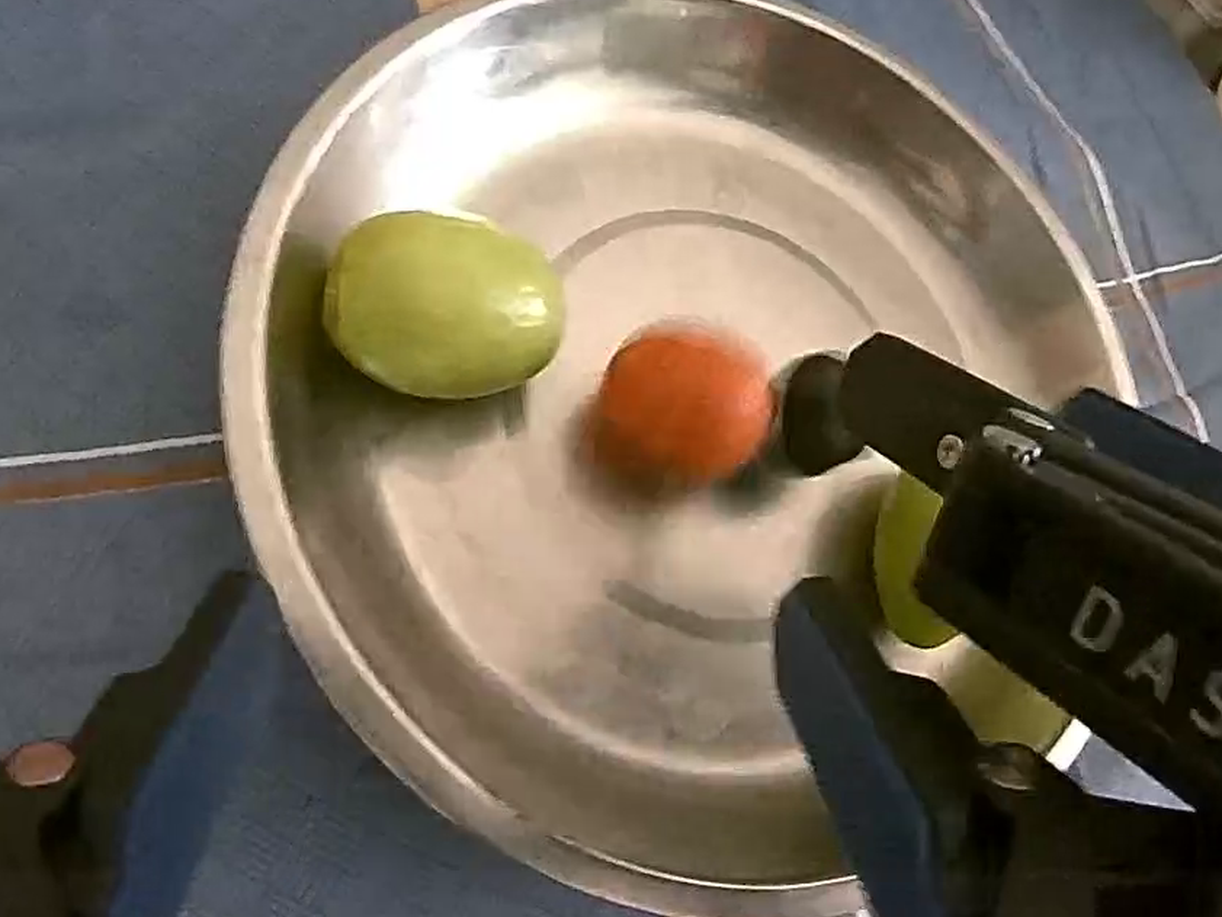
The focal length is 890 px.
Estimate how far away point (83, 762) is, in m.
0.071
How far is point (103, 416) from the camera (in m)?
0.180
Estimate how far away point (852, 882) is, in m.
0.138
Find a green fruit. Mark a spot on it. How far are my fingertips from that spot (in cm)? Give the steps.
Where the fingertips would meet: at (512, 575), depth ~ 13.1 cm
Green fruit: at (440, 304), depth ~ 17.3 cm
Forward = object depth - fingertip depth = 17.3 - 13.1 = 4.2 cm
Right of the fingertips ~ -1.4 cm
Down from the fingertips ~ -4.2 cm
Distance = sqrt(forward**2 + right**2 + down**2) = sqrt(4.2**2 + (-1.4)**2 + (-4.2)**2) = 6.1 cm
